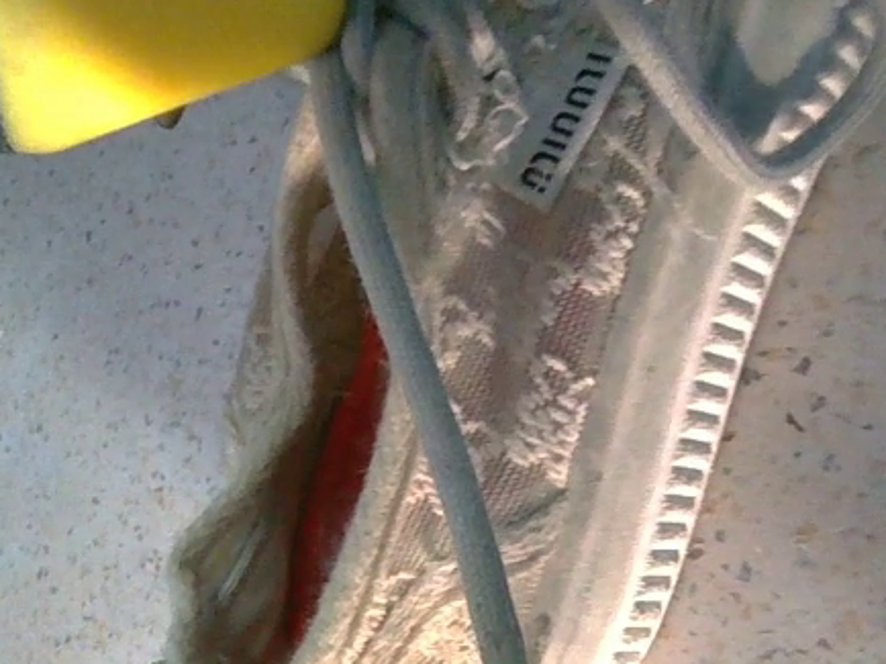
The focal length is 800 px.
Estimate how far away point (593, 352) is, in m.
0.119
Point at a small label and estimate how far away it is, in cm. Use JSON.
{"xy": [566, 117], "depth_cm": 10.9}
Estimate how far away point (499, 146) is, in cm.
10.8
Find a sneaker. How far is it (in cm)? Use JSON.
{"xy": [588, 260], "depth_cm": 11.4}
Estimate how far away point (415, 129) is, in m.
0.104
